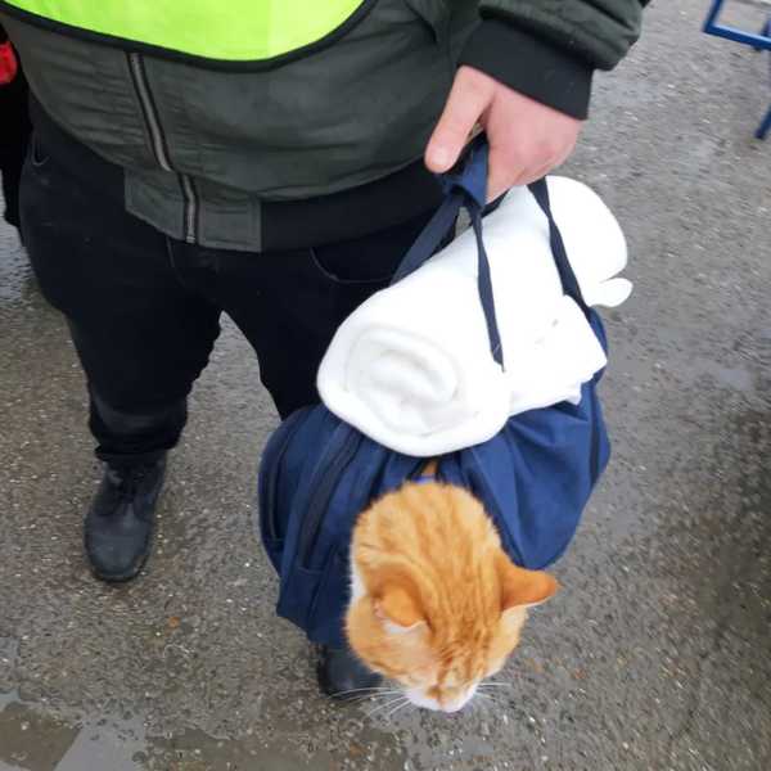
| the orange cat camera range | 1.27 metres. |
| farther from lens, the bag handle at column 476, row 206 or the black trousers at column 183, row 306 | The black trousers. |
